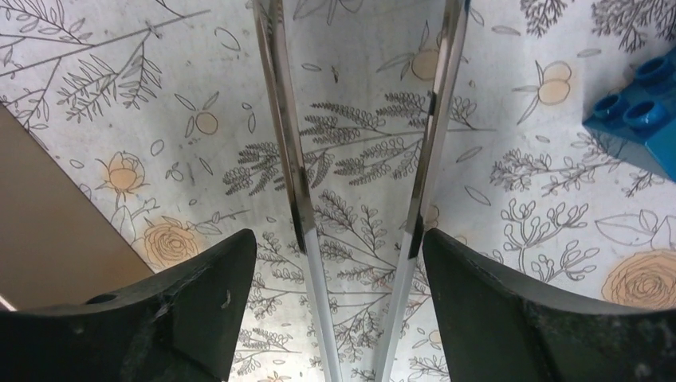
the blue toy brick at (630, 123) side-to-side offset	right 9.0cm
